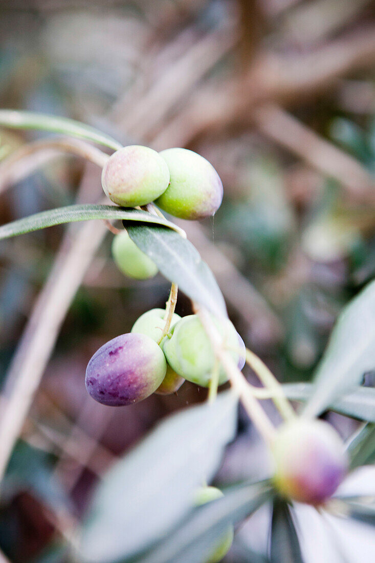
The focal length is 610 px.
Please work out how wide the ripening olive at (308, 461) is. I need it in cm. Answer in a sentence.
The physical width of the ripening olive at (308, 461) comes out to 1.7 centimetres.
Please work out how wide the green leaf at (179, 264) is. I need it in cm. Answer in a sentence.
The physical width of the green leaf at (179, 264) comes out to 1.0 centimetres.
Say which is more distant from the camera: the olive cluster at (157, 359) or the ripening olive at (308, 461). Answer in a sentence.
When the olive cluster at (157, 359) and the ripening olive at (308, 461) are compared by camera distance, the farther is the olive cluster.
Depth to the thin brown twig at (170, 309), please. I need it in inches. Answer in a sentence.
The range from the camera to the thin brown twig at (170, 309) is 6.3 inches.
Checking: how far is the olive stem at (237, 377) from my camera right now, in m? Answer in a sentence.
The range from the camera to the olive stem at (237, 377) is 0.131 metres.
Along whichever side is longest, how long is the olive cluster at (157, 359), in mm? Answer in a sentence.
The longest side of the olive cluster at (157, 359) is approximately 40 millimetres.
